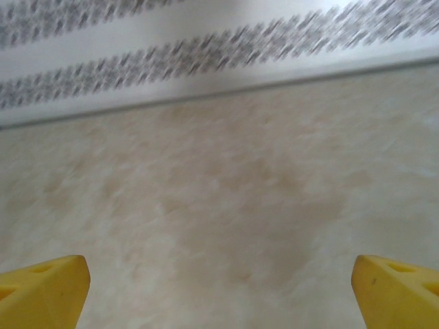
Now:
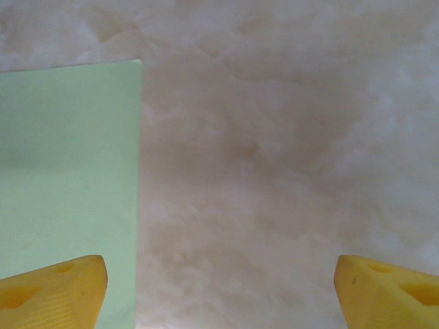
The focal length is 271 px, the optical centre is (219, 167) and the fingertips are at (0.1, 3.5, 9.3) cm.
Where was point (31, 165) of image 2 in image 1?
[105, 285]
